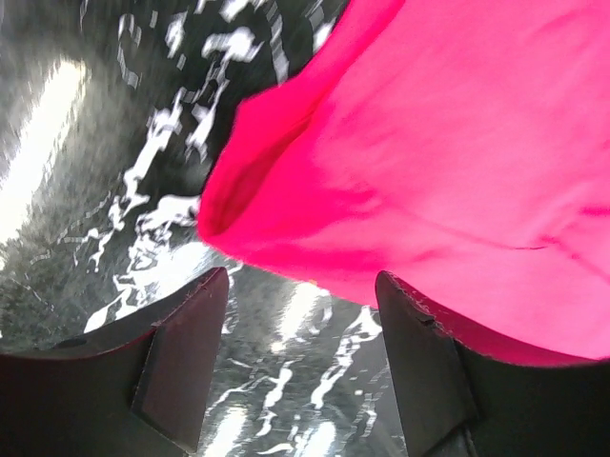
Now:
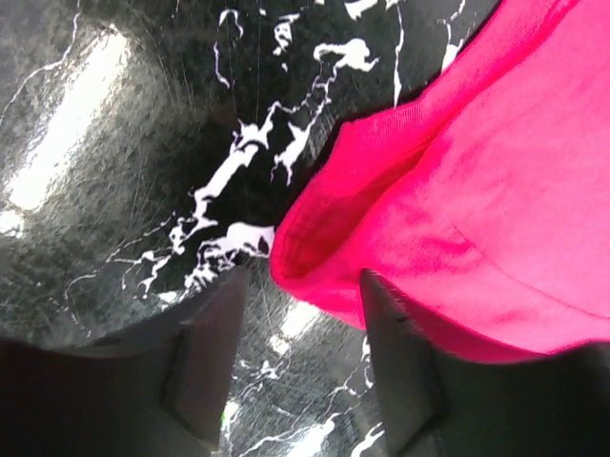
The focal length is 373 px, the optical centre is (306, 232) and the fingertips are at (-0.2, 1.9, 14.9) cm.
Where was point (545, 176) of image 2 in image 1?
[427, 128]
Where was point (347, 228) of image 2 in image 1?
[261, 190]
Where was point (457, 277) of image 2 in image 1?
[367, 222]
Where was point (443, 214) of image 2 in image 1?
[342, 169]
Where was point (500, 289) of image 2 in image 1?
[416, 231]
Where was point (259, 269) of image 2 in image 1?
[193, 235]
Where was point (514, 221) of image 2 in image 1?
[409, 169]
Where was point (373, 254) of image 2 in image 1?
[288, 211]
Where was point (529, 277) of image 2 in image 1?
[436, 217]
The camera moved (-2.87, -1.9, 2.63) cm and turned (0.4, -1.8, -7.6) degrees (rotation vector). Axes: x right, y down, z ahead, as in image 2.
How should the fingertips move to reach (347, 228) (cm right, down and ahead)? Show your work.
Match in image 1: (261, 190)
Lens distortion: small
Without the rotation = (261, 190) rotated by (-0.4, 1.8, 7.6) degrees = (279, 188)
Disparity in x = 279 - 347 = -68 px
Pixels from centre = 279 - 306 = -27 px
Depth = (focal length * move right - pixels from centre * move ahead) / disparity = (373 * (-2.87) - (-27) * 2.63) / (-68) = (-1070.51 - (-71.01)) / (-68) = -999.5 / (-68) = 14.7 cm
Right of the camera = (x - centre x) * depth / focal length = (347 - 306) * 14.7 / 373 = 1.6 cm
Down from the camera = (y - centre y) * depth / focal length = (228 - 232) * 14.7 / 373 = -0.2 cm
From the fingertips = (right, down, depth) - fingertips = (1.6, -0.2, 14.7) - (-0.2, 1.9, 14.9) = (1.8, -2.1, -0.2) cm
Would the fingertips close on that exact spot? maybe
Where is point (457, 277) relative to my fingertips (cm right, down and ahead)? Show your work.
Match in image 1: (367, 222)
Lens distortion: small
Without the rotation = (367, 222) rotated by (-0.4, 1.8, 7.6) degrees = (380, 234)
Disparity in x = 380 - 457 = -77 px
Pixels from centre = 380 - 306 = 74 px
Depth = (focal length * move right - pixels from centre * move ahead) / disparity = (373 * (-2.87) - 74 * 2.63) / (-77) = (-1070.51 - 194.62) / (-77) = -1265.13 / (-77) = 16.4 cm
Right of the camera = (x - centre x) * depth / focal length = (457 - 306) * 16.4 / 373 = 6.6 cm
Down from the camera = (y - centre y) * depth / focal length = (277 - 232) * 16.4 / 373 = 2.0 cm
From the fingertips = (right, down, depth) - fingertips = (6.6, 2.0, 16.4) - (-0.2, 1.9, 14.9) = (6.8, 0.1, 1.5) cm
Would the fingertips close on that exact spot? no
